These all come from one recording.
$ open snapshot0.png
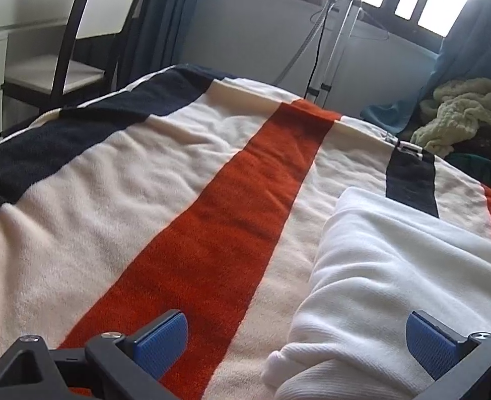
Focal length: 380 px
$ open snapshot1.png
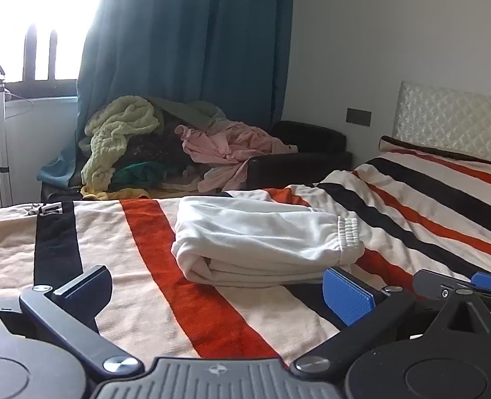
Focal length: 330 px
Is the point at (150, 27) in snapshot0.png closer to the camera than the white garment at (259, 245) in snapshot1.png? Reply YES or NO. NO
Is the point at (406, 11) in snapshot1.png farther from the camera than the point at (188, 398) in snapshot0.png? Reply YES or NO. YES
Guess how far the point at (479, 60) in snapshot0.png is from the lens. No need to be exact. Approximately 135 centimetres
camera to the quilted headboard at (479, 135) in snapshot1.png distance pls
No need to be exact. Approximately 115 centimetres
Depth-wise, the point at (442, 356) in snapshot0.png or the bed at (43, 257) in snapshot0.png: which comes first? The point at (442, 356) in snapshot0.png
